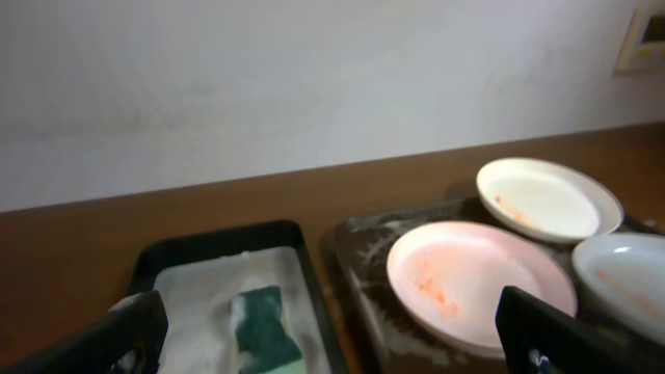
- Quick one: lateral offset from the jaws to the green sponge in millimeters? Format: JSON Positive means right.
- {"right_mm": -50}
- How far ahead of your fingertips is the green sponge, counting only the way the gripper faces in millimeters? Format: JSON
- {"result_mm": 115}
